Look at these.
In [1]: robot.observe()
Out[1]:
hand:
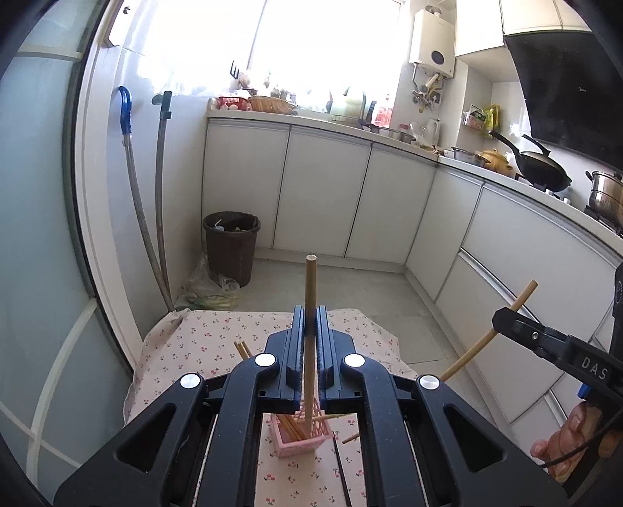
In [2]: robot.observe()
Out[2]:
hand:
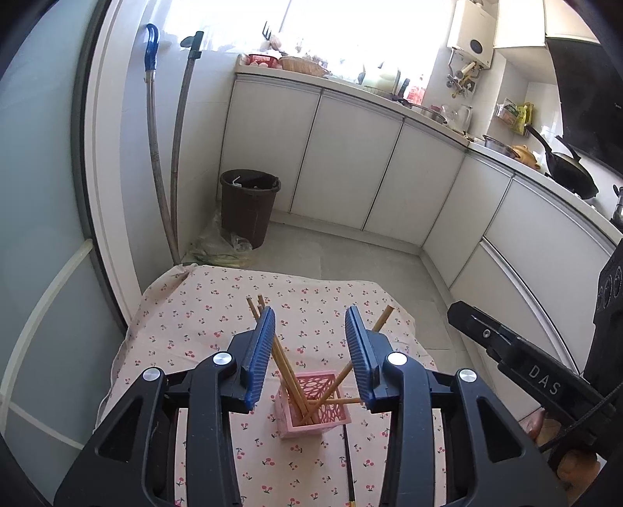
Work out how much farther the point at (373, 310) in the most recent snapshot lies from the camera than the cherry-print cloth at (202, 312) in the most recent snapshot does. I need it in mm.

About 123 mm.

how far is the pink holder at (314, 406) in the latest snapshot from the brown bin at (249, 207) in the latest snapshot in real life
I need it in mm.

The distance is about 783 mm.

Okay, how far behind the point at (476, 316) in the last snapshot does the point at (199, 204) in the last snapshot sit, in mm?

I'd say 812 mm.

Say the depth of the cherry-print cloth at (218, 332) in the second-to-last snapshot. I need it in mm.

Its depth is about 514 mm.

